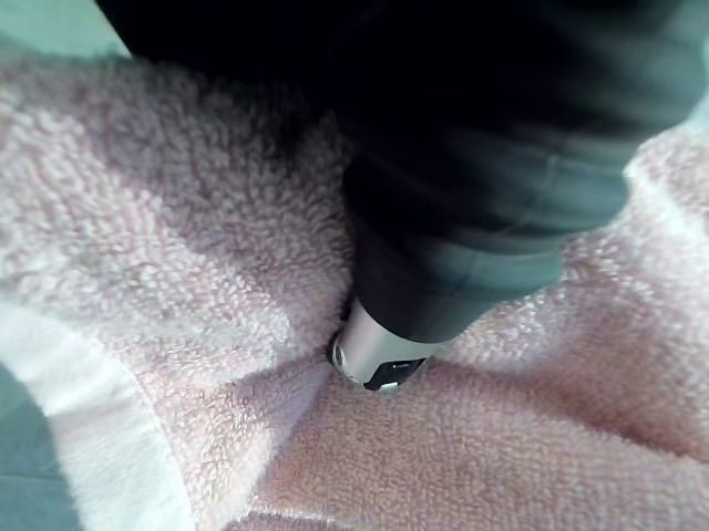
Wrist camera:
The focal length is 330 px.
Would you say the terry cloth at 167,243 sits under 4 centimeters away from the camera? Write 1 for yes and 0 for no. 0
Give me the range from the camera to the spot at pixel 29,294. (in centimeters) Looks like 8.8 centimeters.
Compare the depth of the spot at pixel 137,151 and the spot at pixel 614,202; which is closer to the camera? The spot at pixel 614,202 sits closer.
Identify whichever of the spot at pixel 626,102 and the spot at pixel 259,156 lies farther from the camera. My answer is the spot at pixel 259,156.
